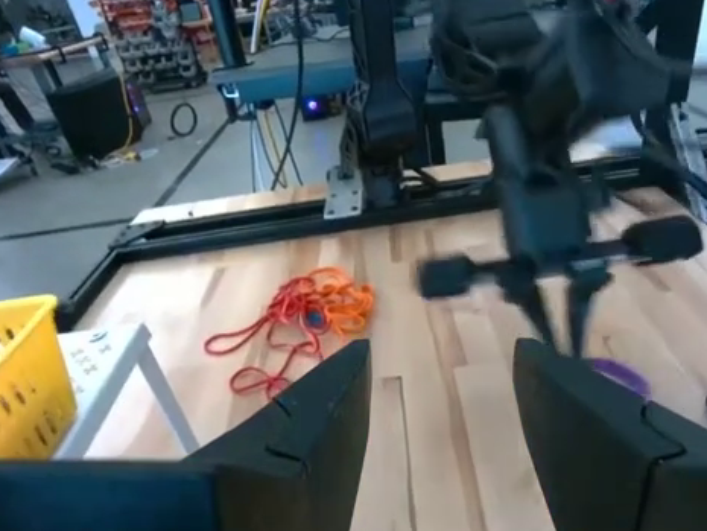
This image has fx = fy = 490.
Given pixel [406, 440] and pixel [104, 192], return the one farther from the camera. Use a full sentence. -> Of pixel [406, 440] and pixel [104, 192], the one sitting further away is pixel [104, 192].
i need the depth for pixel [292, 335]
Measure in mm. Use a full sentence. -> The camera is separated from pixel [292, 335] by 490mm.
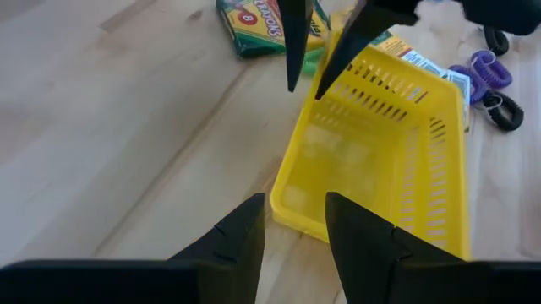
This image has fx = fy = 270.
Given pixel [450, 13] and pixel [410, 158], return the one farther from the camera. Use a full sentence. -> Of pixel [450, 13] and pixel [410, 158], the one sitting further away is pixel [450, 13].
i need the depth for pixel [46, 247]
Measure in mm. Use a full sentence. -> The camera is separated from pixel [46, 247] by 150mm.
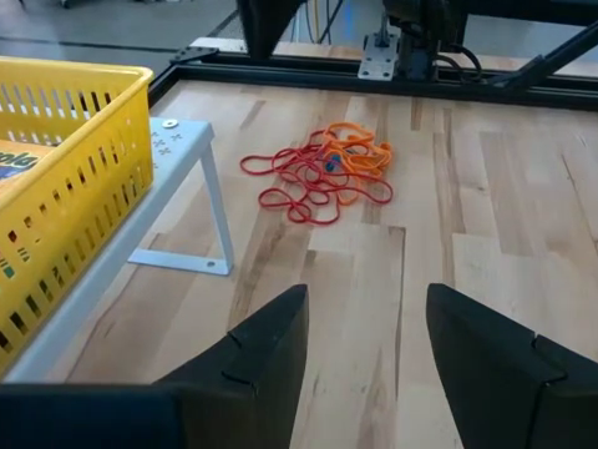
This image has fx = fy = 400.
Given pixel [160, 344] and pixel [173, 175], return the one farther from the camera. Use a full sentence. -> Of pixel [160, 344] and pixel [173, 175], the one sitting further away is pixel [160, 344].
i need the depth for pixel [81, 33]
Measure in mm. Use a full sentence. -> The camera is separated from pixel [81, 33] by 3461mm.
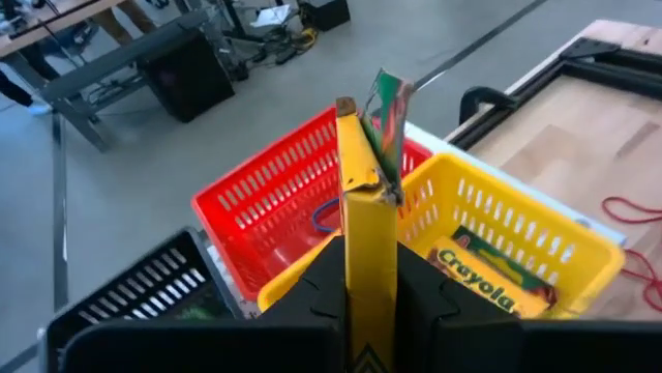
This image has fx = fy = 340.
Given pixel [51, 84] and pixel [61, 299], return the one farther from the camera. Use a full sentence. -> Of pixel [51, 84] and pixel [61, 299], the one sitting further away is pixel [51, 84].
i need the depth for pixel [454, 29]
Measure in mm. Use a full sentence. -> The camera is separated from pixel [454, 29] by 2490mm.
